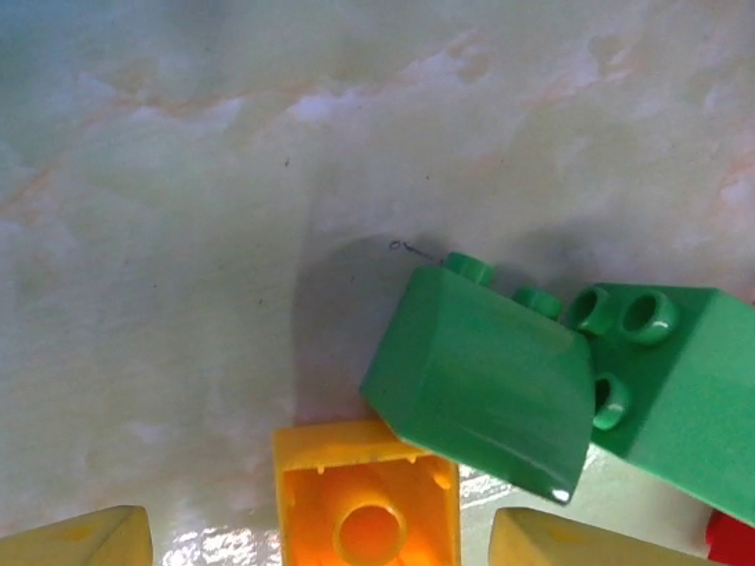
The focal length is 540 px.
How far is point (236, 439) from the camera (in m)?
0.112
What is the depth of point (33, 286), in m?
0.104
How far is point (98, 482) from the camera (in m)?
0.110
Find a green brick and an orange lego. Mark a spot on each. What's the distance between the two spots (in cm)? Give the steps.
Green brick: pixel (476, 378), depth ≈ 8.7 cm
Orange lego: pixel (370, 503), depth ≈ 9.4 cm
Gap across the image ≈ 2.8 cm
Depth gap = 9.4 - 8.7 = 0.7 cm
Straight-line distance = sqrt(gap across the image^2 + depth gap^2) = sqrt(2.8^2 + 0.7^2) = 2.9 cm
